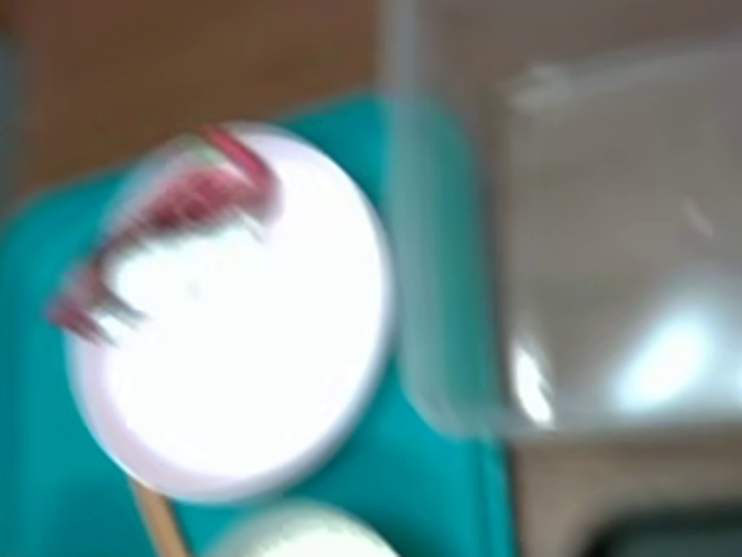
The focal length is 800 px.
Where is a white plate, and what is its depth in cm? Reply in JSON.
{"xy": [223, 396], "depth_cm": 40.4}
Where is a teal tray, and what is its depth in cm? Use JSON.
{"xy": [418, 482], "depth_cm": 36.1}
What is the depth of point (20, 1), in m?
0.531
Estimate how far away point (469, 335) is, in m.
0.318
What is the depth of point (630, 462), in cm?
32.7
